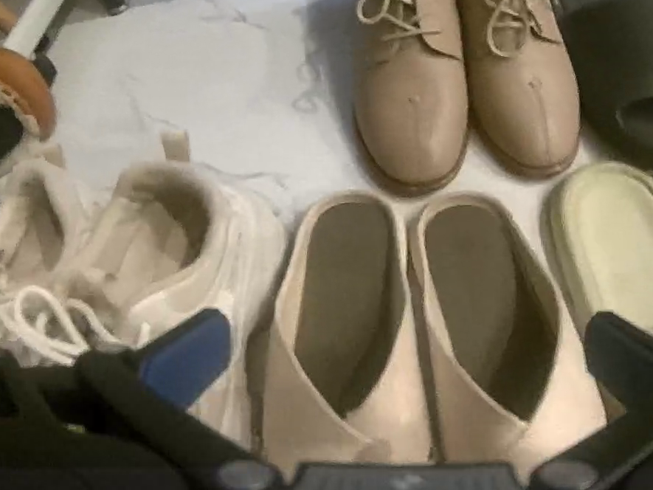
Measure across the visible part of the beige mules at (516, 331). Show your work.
Real size ≈ 7.6 cm
Opposite edges: (429, 346), (570, 322)
Size in pixels = √((570 − 429)² + (346 − 322)²) = 143 px
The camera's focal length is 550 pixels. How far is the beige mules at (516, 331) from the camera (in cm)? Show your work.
Distance from the camera = focal length × real size ÷ size in pixels = 550 × 7.6 ÷ 143 = 29.2 cm
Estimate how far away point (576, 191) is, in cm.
35.1
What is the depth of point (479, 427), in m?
0.252
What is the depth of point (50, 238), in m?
0.278
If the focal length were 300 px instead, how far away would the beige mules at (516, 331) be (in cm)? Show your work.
Distance from the camera = focal length × real size ÷ size in pixels = 300 × 7.6 ÷ 143 = 15.9 cm
